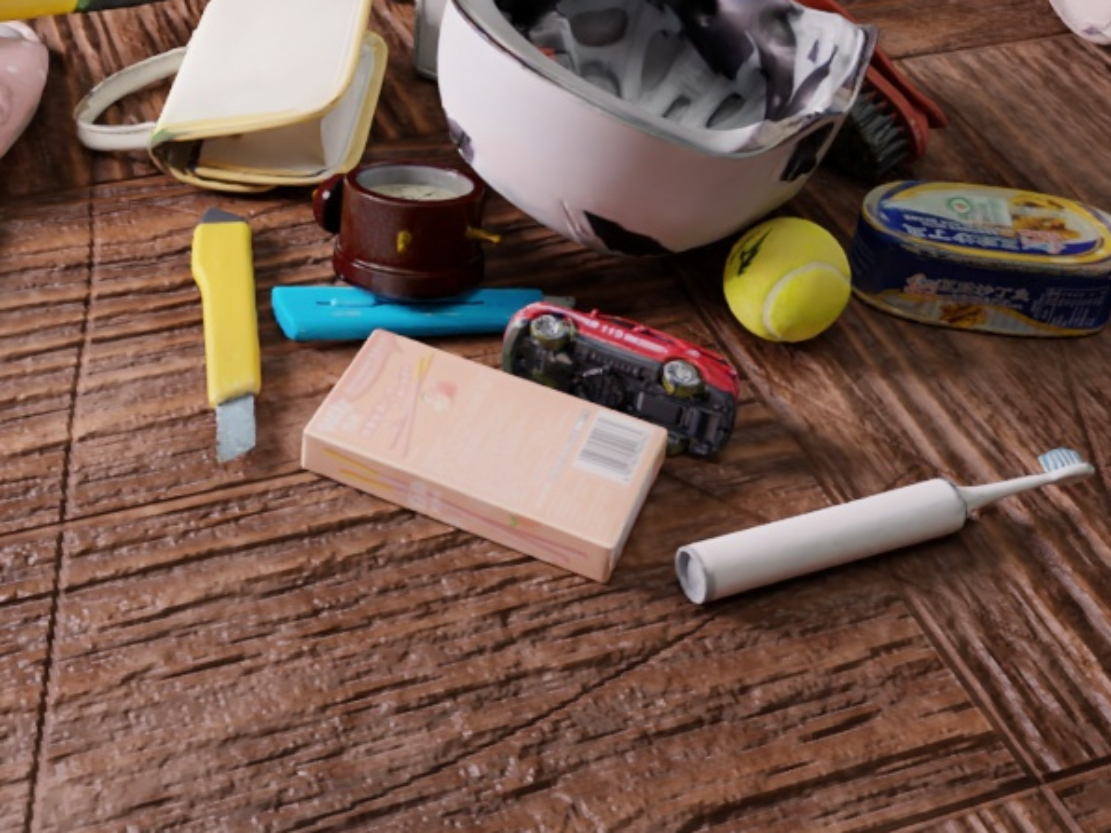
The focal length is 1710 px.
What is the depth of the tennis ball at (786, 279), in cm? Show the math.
Opposite edges: (722, 279), (850, 279)
Actual span across the line of sight ≈ 6.7 cm
Apparent span = 850 − 722 = 128 px
Distance = focal length × actual span ÷ apparent span = 1710 × 6.7 ÷ 128 = 89.5 cm
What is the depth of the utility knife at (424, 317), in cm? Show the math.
Opposite edges: (271, 300), (545, 300)
Actual span across the line of sight ≈ 14.4 cm
Apparent span = 545 − 271 = 274 px
Distance = focal length × actual span ÷ apparent span = 1710 × 14.4 ÷ 274 = 89.9 cm
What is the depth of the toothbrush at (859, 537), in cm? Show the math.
Opposite edges: (676, 579), (1093, 466)
Actual span across the line of sight ≈ 20.1 cm
Apparent span = √((1093 − 676)² + (579 − 466)²) = 432 px
Distance = focal length × actual span ÷ apparent span = 1710 × 20.1 ÷ 432 = 79.6 cm
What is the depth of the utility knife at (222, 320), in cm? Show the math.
Opposite edges: (216, 209), (235, 460)
Actual span across the line of sight ≈ 13.0 cm
Apparent span = √((235 − 216)² + (460 − 209)²) = 252 px
Distance = focal length × actual span ÷ apparent span = 1710 × 13.0 ÷ 252 = 88.2 cm
